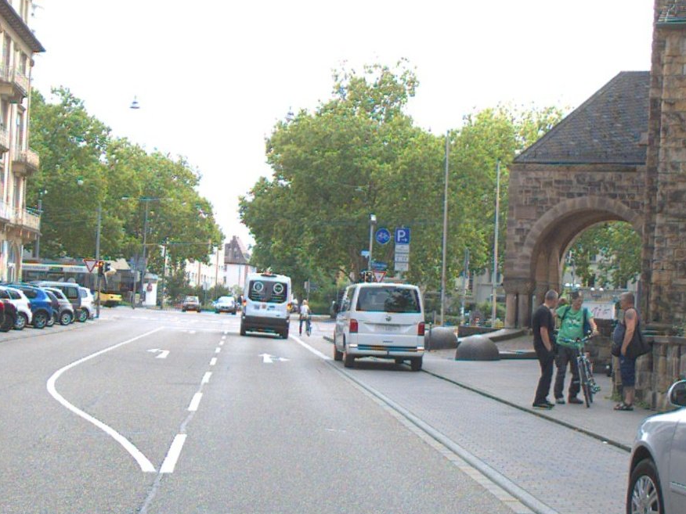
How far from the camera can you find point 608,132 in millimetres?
49256

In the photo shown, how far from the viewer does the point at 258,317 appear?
51512 millimetres

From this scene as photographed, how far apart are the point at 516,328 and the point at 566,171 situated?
601cm

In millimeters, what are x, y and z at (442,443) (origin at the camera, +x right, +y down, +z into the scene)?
(1073, 1944, 13755)

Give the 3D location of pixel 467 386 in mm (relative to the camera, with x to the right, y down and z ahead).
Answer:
(2365, 2360, 24038)

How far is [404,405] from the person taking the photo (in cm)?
1829

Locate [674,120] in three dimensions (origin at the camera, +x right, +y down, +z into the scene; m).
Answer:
(6.50, -2.56, 25.23)

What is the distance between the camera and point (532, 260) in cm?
4939

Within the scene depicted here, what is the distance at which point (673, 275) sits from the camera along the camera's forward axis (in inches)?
988

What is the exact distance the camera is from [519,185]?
49.3m

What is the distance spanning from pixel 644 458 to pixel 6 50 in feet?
222

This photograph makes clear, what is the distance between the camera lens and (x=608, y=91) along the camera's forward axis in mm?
51086

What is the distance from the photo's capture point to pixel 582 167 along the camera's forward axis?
48.5 metres

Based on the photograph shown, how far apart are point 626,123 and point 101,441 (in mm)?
39738

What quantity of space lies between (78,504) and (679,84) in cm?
1900

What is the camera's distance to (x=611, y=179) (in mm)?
48160

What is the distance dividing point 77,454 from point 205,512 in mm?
3137

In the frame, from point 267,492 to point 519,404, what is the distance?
10.7 metres
